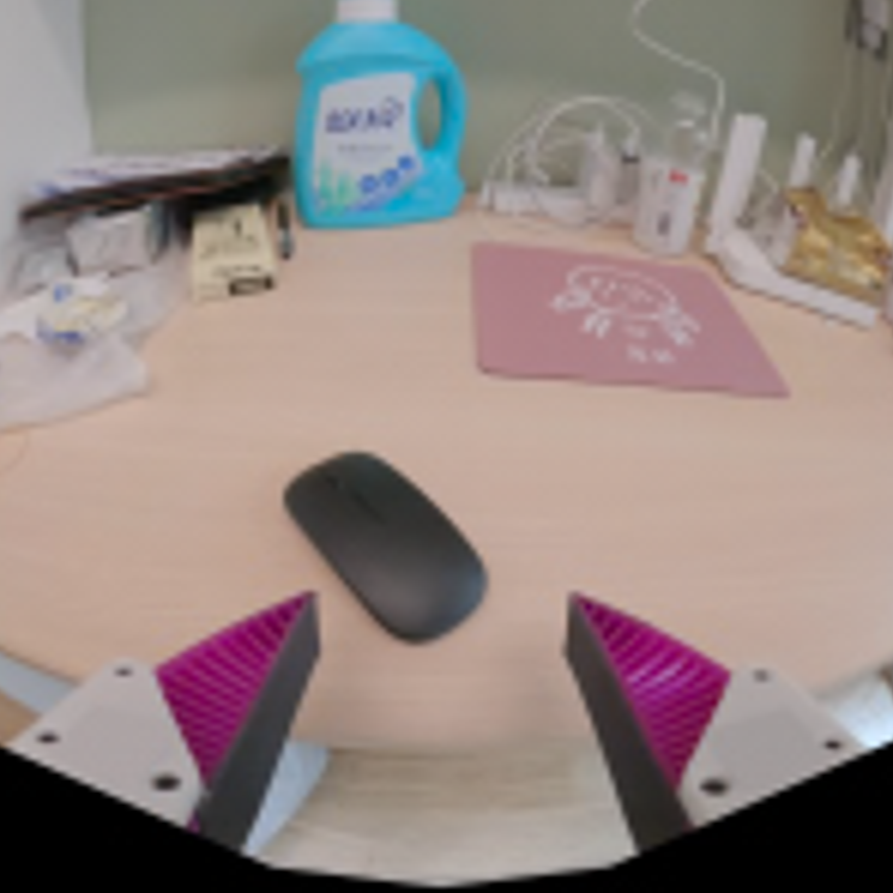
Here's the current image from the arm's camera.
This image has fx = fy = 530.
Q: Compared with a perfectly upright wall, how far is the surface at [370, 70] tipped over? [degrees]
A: 0
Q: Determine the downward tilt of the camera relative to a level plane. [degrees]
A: 46
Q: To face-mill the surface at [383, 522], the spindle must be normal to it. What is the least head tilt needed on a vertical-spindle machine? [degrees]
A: 6
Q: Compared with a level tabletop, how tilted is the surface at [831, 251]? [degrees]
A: 56
